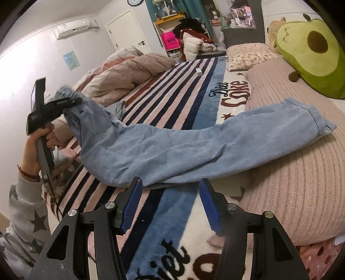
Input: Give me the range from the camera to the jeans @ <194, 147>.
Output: 0.252 m.
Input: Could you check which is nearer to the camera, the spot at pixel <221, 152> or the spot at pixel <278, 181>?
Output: The spot at pixel <278, 181>.
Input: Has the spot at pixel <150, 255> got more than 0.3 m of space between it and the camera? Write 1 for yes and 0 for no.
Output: 0
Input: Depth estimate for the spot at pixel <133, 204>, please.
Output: 0.090 m.
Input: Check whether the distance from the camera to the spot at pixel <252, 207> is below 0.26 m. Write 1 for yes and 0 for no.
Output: 1
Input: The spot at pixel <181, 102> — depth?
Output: 0.508 m.
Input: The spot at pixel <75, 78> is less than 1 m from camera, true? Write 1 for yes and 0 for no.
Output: 0
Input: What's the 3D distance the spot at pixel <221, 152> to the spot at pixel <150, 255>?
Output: 0.215 m.
